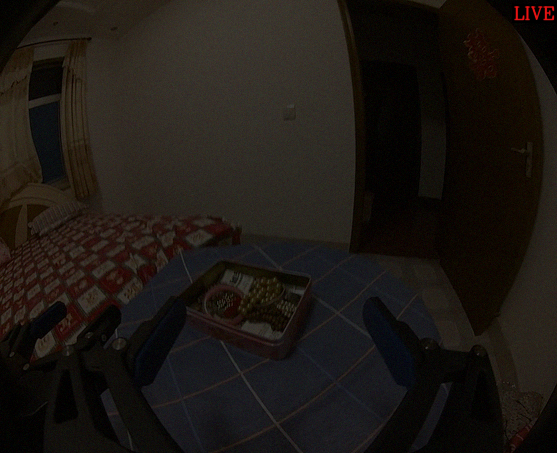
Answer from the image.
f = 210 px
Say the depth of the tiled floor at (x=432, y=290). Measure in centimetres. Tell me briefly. I'd say 109 centimetres.
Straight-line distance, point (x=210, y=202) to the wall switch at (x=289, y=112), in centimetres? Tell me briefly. 98 centimetres
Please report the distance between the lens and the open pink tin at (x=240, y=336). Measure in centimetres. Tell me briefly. It's roughly 27 centimetres from the lens.
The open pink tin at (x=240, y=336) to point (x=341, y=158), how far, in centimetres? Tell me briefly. I'd say 132 centimetres.
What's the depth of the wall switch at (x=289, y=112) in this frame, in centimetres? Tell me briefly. I'd say 125 centimetres.
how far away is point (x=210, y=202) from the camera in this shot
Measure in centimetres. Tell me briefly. Maybe 175 centimetres.
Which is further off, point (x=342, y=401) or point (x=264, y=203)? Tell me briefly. Point (x=264, y=203), by depth.
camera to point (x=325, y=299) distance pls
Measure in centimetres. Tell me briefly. It's 36 centimetres away.
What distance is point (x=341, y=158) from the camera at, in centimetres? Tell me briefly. I'd estimate 129 centimetres.
